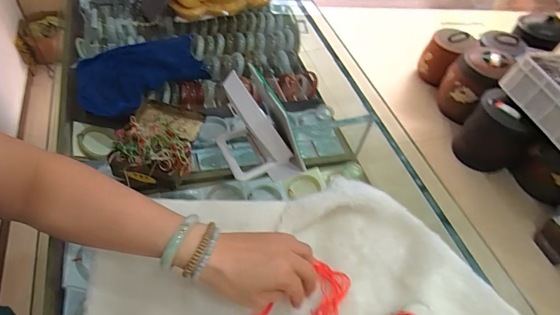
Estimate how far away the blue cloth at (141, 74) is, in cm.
71.0
